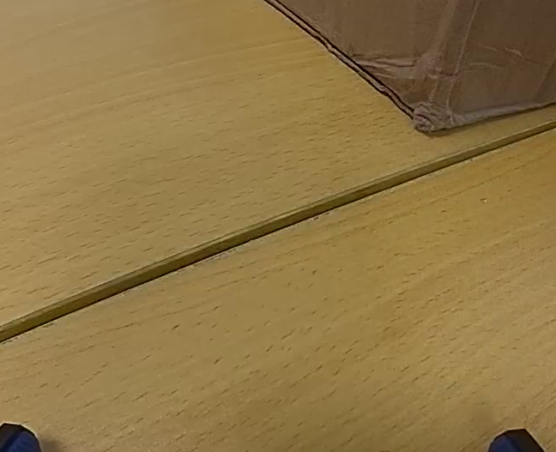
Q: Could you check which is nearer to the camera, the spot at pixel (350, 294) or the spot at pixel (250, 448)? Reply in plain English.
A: I'd say the spot at pixel (250, 448).
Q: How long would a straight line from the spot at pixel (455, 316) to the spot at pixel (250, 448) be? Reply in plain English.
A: ~3.0in
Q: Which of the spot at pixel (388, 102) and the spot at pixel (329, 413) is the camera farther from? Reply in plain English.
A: The spot at pixel (388, 102) is the farther one.
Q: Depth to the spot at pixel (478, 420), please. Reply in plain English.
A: Depth: 5.4in.
